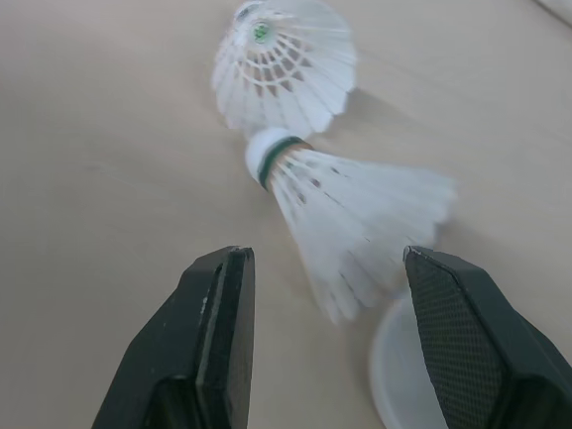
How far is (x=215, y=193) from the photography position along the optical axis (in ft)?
0.537

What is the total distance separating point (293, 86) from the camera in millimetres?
200

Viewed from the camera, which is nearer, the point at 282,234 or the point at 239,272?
the point at 239,272

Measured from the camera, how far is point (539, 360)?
5.9cm

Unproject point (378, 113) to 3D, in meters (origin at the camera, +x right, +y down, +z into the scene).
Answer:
(0.053, -0.058, 0.225)

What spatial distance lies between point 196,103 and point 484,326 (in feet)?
0.552

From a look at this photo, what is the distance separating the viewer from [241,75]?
0.643 ft

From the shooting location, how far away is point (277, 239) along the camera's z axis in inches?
6.10

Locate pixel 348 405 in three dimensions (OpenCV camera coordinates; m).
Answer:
(0.020, 0.061, 0.121)

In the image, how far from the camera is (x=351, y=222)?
0.490ft

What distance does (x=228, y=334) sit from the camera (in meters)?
0.063

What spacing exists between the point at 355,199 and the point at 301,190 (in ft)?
0.070

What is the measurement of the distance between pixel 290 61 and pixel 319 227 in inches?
3.92

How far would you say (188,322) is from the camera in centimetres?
6.4

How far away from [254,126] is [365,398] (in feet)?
0.427

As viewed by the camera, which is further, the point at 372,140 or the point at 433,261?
the point at 372,140

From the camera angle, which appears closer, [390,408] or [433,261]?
[433,261]
